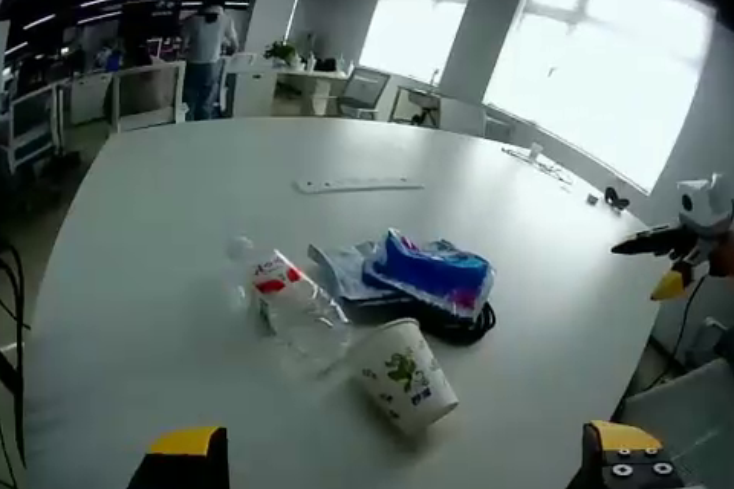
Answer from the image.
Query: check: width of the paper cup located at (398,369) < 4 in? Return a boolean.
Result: True
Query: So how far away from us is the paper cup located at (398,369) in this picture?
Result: 24.4 cm from the camera.
